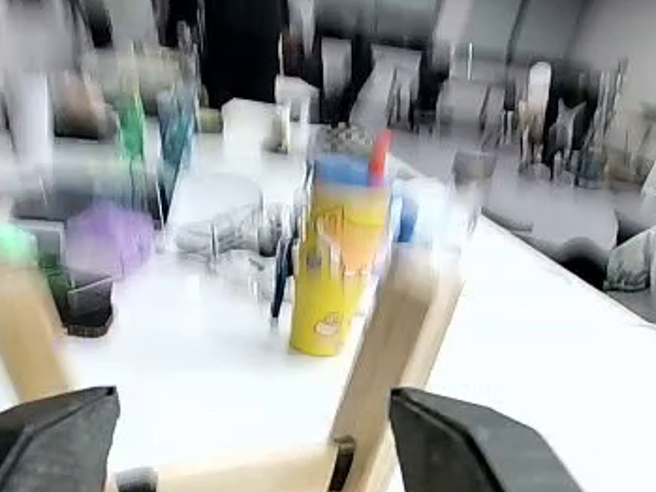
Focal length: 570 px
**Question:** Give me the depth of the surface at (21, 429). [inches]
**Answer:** Around 2.5 inches

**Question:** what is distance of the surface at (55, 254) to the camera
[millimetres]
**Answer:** Around 754 millimetres

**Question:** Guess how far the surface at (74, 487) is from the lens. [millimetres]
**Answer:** Around 73 millimetres

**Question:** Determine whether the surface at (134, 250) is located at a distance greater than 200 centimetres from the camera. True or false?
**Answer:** False

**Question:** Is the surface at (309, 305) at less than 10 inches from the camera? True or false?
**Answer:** False

